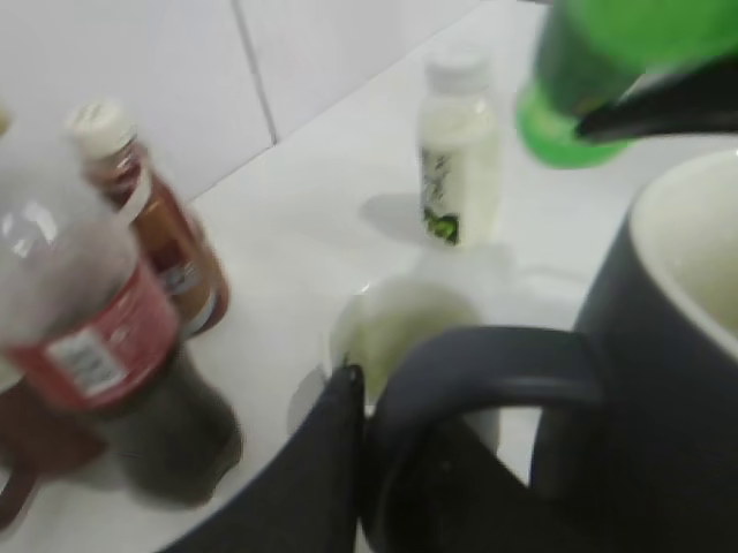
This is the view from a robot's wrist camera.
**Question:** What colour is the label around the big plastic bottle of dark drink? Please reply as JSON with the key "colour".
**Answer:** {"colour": "red"}

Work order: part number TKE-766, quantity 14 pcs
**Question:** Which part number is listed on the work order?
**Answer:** The part number on the work order is TKE-766.

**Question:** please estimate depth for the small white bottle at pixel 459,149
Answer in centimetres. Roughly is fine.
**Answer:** It's 35 centimetres away.

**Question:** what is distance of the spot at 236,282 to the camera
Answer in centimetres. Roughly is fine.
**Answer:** Around 42 centimetres.

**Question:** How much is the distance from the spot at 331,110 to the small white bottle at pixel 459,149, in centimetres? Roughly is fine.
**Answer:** The distance is about 26 centimetres.

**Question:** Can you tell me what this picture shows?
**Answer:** A slightly blurry close-up of a dark mug with a large handle, with a pale cup and several bottles on a white surface behind it.

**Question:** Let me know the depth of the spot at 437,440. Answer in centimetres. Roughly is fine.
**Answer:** Depth: 8 centimetres.

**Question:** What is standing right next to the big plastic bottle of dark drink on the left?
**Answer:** a brown bottle with a white cap

